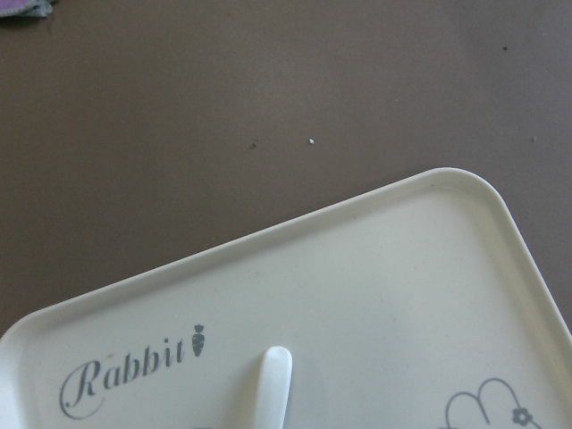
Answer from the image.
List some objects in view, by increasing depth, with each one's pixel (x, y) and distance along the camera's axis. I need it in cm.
white plastic spoon: [273, 391], 23.0 cm
white rectangular tray: [420, 301], 24.1 cm

